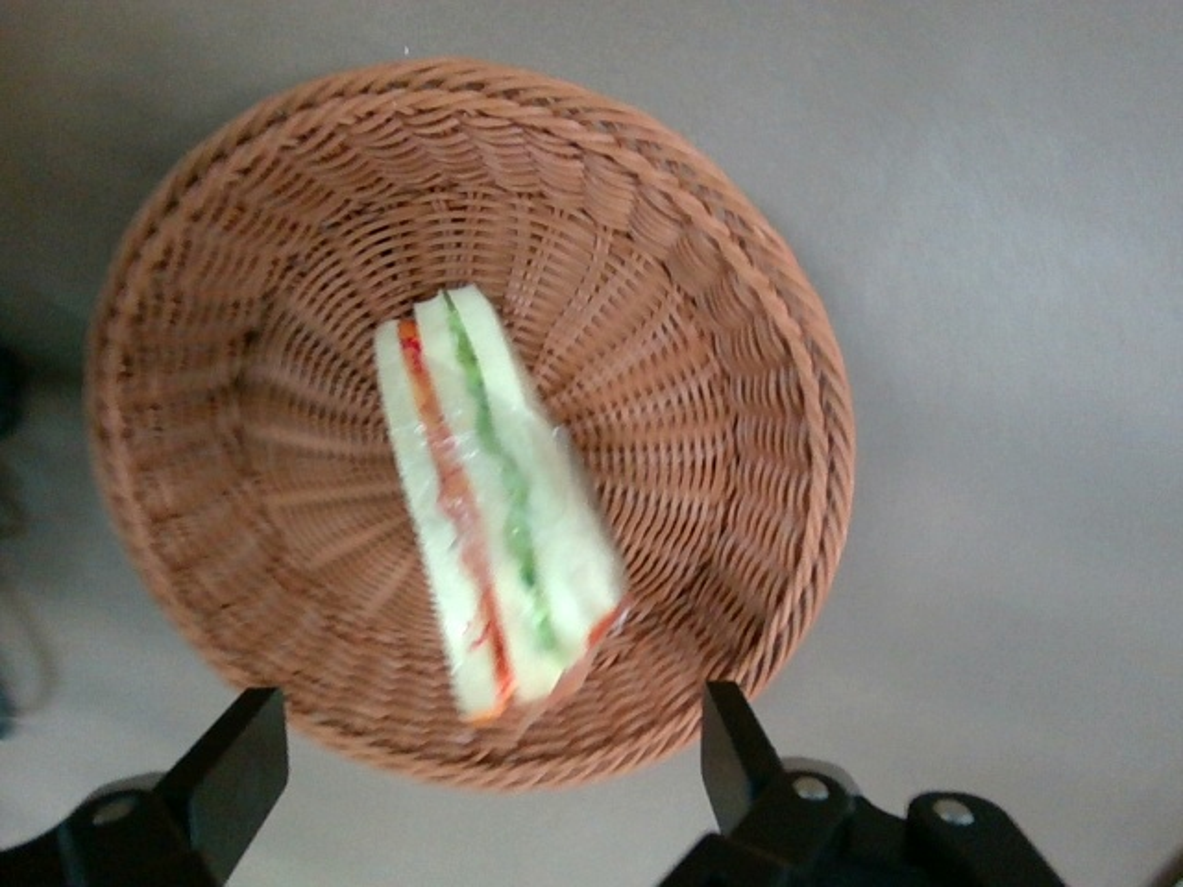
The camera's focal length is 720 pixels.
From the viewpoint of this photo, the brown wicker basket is 0.32 m away.
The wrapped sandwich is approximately 0.06 m in width.
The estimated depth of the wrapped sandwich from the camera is 0.22 m.
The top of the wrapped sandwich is 0.12 m above the work surface.
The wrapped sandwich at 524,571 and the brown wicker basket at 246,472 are 0.17 m apart.
